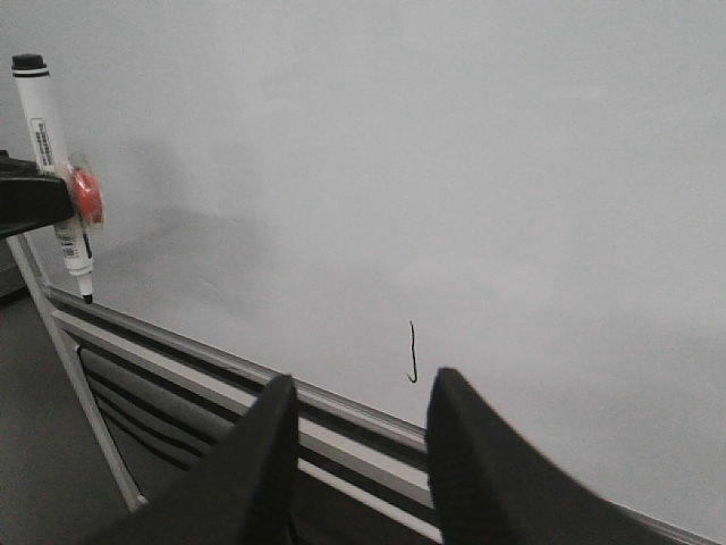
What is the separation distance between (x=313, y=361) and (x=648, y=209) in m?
0.277

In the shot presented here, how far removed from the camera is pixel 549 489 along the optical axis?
0.233ft

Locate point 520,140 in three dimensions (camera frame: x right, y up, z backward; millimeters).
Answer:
(72, 57, -262)

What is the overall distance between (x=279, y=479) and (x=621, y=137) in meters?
0.205

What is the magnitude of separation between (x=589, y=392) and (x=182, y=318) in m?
0.393

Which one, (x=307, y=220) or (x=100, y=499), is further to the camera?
(x=100, y=499)

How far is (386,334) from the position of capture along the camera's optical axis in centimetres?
37.4

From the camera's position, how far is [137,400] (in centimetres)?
71.8

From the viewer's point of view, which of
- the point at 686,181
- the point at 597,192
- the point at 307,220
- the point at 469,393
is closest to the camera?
the point at 469,393

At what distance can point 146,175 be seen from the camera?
1.554ft

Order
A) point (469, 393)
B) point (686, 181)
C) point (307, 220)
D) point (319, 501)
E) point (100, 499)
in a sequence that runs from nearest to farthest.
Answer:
1. point (469, 393)
2. point (686, 181)
3. point (307, 220)
4. point (319, 501)
5. point (100, 499)

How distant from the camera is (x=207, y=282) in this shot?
0.489 meters

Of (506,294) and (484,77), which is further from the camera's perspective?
(506,294)

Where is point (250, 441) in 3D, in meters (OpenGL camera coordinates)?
(-0.018, -0.027, -0.085)

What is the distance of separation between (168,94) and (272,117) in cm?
10.7

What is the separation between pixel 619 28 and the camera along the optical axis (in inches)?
8.67

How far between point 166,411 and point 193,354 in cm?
15.7

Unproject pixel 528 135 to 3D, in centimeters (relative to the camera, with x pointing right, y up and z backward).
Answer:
(7.4, 5.8, -25.9)

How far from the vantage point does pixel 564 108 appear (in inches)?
9.63

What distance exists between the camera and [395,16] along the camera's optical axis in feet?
0.902

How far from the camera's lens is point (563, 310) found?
0.935 feet

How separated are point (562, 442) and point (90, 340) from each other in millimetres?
628
